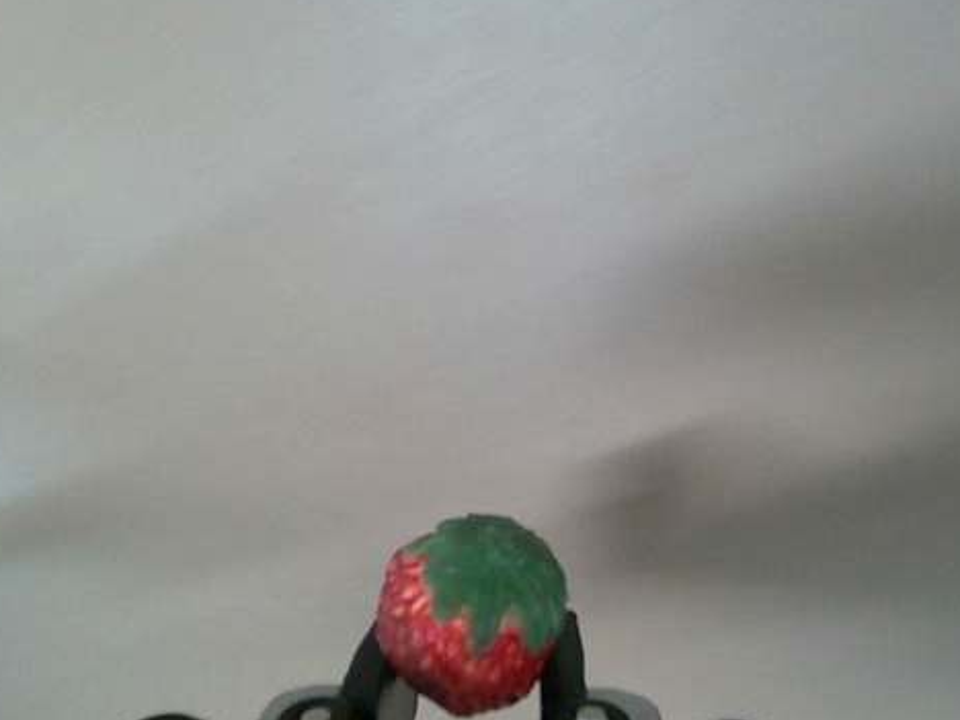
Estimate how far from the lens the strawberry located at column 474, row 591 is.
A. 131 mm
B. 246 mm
A.
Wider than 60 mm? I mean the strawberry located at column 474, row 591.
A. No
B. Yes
A.
